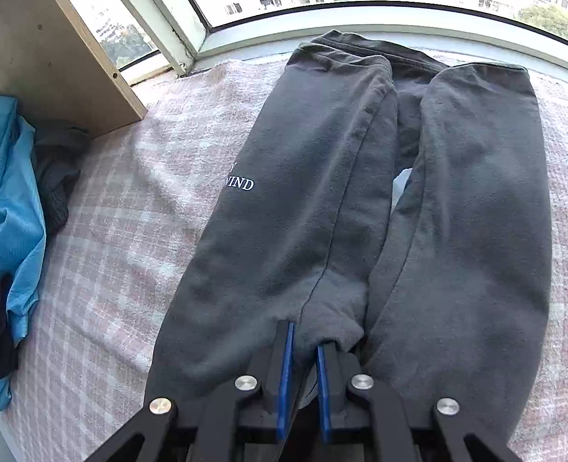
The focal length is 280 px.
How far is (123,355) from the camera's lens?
176 millimetres

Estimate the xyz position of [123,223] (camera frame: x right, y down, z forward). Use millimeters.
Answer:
(-144, -10, 224)

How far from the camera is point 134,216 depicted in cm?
22.1

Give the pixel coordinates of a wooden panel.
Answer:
(29, 43)

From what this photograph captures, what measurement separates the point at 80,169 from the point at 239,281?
0.32 metres

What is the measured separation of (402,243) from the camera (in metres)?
0.12

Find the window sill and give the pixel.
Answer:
[440, 20]

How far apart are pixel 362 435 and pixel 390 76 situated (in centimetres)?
20.4

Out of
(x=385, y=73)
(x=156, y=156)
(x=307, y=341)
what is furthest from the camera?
(x=156, y=156)

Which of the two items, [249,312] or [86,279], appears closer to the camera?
[249,312]

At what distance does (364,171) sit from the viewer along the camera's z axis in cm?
14.1

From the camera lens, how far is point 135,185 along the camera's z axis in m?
0.24

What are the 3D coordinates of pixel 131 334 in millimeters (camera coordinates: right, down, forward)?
(-117, 75, 180)

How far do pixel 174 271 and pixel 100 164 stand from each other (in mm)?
205

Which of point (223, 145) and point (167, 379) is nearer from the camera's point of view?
point (167, 379)

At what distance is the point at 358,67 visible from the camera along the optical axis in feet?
0.58

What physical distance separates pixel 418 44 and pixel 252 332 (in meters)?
0.28

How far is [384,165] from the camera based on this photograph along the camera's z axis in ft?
0.46

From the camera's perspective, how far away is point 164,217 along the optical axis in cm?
20.6
